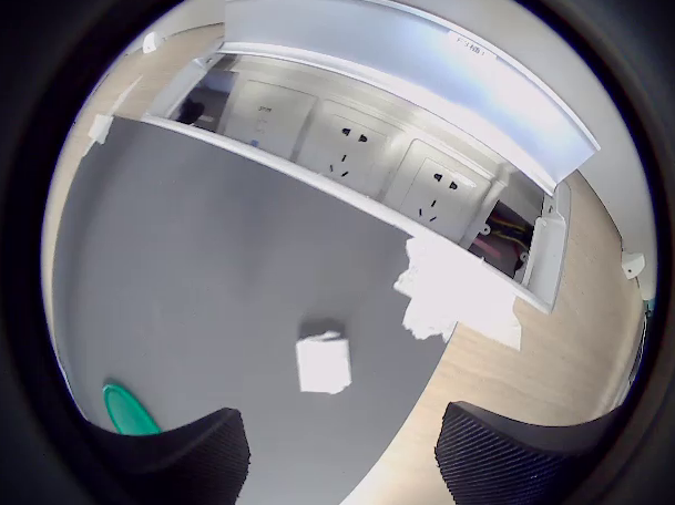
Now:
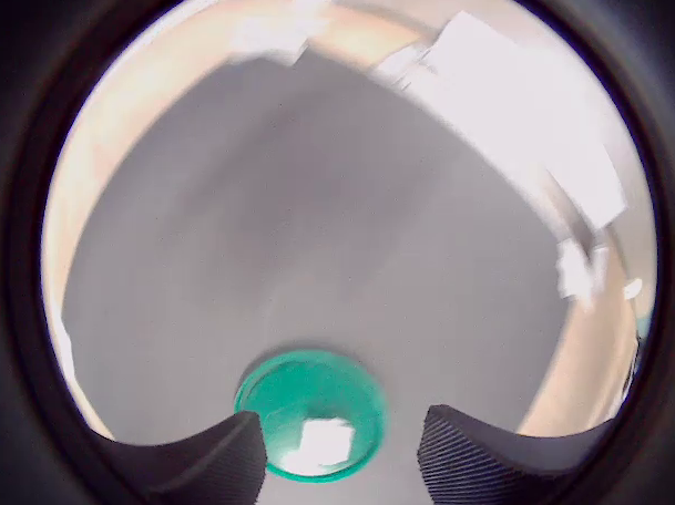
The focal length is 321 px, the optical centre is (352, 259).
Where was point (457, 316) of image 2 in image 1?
[184, 374]
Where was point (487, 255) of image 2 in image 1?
[205, 306]
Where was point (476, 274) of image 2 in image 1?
[193, 331]
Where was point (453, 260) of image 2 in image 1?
[168, 318]
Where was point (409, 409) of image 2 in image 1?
hidden
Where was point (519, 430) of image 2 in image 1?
[340, 495]
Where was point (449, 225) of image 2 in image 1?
[160, 279]
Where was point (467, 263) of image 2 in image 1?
[181, 319]
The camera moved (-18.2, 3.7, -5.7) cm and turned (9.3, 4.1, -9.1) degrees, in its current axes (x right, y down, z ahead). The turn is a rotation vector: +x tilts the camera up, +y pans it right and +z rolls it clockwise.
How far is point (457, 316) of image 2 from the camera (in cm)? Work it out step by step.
Same point in image 1: (184, 374)
Lens distortion: too large to triangulate
Depth by eye ≈ 18.0 cm
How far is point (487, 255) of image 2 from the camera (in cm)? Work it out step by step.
Same point in image 1: (205, 306)
Lens distortion: too large to triangulate
Depth by eye ≈ 19.3 cm
